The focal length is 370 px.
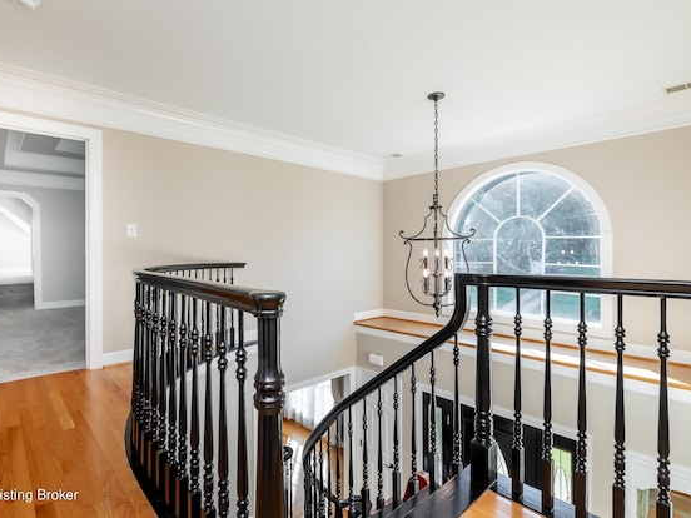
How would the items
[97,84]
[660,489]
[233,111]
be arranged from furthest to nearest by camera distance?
[233,111] > [97,84] > [660,489]

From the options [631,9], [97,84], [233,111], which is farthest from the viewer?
[233,111]

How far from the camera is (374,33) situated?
96.8 inches

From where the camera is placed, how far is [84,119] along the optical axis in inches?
130

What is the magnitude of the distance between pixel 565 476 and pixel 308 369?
316 centimetres

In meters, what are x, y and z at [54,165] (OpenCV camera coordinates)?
(-4.97, -1.60, 6.28)

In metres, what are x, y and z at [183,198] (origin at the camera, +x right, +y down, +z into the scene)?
(-1.73, -0.65, 3.94)

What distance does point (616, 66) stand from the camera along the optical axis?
115 inches

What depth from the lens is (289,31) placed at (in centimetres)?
244

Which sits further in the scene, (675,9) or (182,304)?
(675,9)

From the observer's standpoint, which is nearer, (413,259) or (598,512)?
(598,512)

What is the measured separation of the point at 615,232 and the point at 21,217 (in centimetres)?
1194

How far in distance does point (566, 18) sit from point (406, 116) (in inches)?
71.1

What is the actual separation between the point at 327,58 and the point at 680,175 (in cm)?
354

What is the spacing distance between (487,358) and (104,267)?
336 cm

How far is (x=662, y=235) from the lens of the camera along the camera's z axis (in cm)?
369

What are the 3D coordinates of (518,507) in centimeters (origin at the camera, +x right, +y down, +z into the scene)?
(73, 105, 156)

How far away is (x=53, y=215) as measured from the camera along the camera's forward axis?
7.01 m

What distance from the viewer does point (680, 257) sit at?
3.59 metres

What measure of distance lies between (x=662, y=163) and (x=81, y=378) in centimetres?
574

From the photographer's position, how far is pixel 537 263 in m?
4.55

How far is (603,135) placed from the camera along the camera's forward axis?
4.01 meters

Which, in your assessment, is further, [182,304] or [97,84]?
[97,84]
